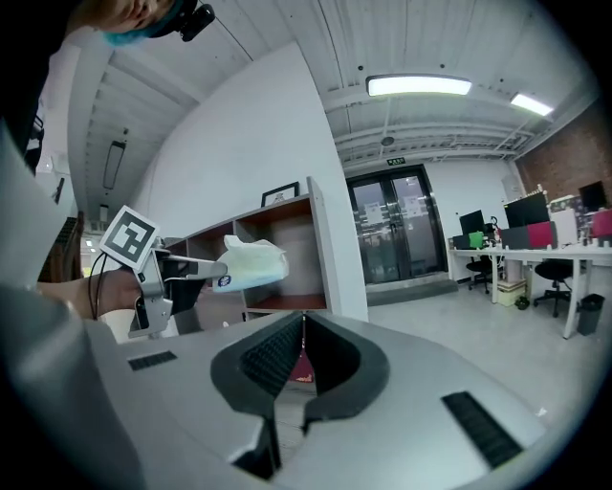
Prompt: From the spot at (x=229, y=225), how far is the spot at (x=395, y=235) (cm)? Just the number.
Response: 290.1

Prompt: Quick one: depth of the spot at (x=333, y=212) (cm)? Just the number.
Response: 44.3

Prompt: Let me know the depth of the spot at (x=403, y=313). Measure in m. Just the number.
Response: 1.845

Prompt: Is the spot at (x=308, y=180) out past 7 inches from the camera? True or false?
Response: true

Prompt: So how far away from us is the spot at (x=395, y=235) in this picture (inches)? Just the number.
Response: 101.0

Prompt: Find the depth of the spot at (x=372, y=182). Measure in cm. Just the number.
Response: 277.0

